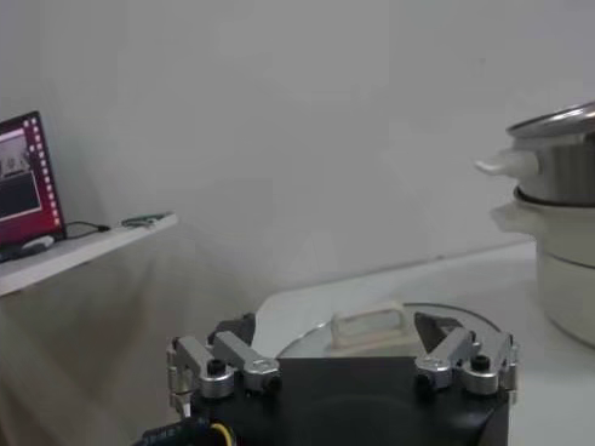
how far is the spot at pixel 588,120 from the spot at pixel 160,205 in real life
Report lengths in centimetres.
73.2 centimeters
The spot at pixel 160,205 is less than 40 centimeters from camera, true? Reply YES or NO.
NO
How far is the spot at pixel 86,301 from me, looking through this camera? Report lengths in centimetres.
92.3 centimeters
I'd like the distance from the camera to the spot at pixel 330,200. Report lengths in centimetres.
75.5 centimeters
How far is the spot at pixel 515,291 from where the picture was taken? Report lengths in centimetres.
52.8 centimeters
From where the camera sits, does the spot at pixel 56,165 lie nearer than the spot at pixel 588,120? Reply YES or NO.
NO
